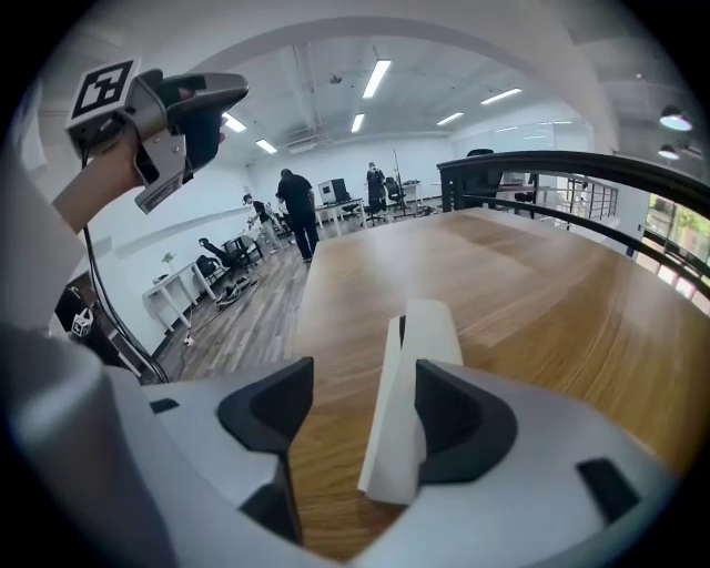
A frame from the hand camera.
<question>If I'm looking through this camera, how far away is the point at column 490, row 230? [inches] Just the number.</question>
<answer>16.7</answer>
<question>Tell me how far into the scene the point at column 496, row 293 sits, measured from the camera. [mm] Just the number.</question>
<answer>207</answer>
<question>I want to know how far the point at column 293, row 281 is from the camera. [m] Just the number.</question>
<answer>2.236</answer>
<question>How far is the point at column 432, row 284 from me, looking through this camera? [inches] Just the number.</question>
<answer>10.5</answer>
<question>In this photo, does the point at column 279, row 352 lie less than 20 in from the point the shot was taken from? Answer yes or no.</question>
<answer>No</answer>
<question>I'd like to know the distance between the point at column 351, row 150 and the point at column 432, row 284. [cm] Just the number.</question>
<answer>624.4</answer>
